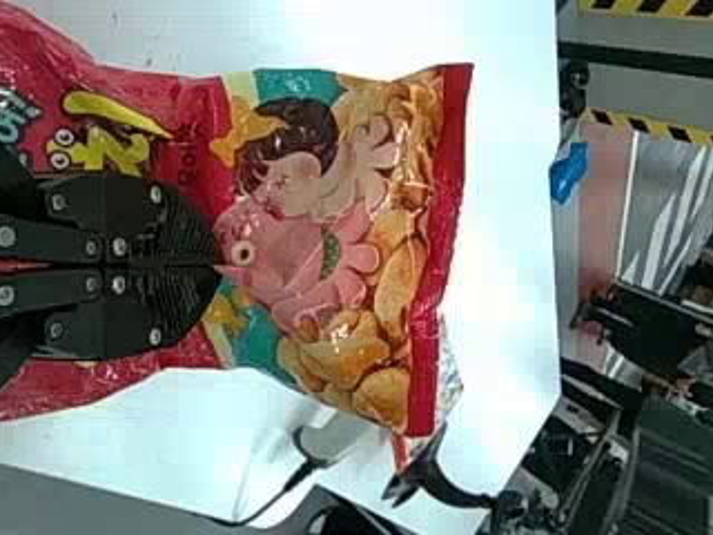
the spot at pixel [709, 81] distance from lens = 2.01 meters
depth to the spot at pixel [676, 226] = 6.29 meters
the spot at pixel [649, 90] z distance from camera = 2.21 meters
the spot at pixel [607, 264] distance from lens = 4.41 meters
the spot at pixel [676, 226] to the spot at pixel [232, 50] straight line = 7.42 meters
